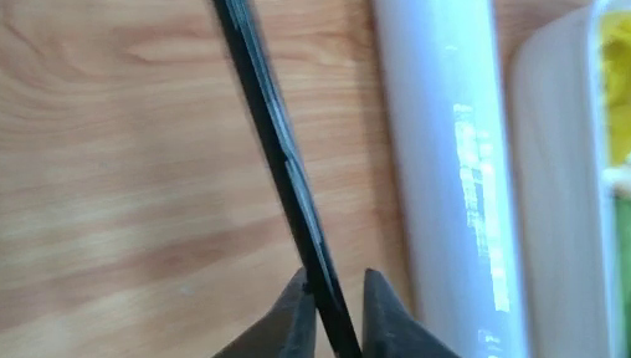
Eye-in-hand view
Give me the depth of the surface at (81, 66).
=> Approx. 22.0 cm.
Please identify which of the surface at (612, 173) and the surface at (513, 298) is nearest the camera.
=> The surface at (513, 298).
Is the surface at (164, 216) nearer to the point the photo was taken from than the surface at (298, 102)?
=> Yes.
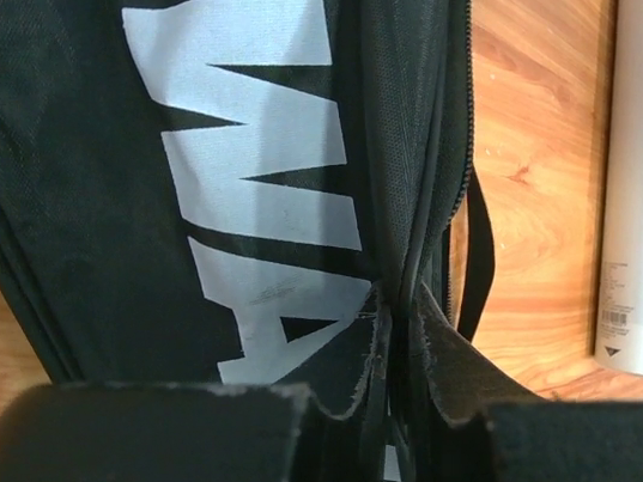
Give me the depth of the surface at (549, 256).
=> Approx. 31.5 cm.
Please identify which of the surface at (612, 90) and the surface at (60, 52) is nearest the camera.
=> The surface at (60, 52).
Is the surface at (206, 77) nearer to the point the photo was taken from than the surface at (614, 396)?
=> Yes.
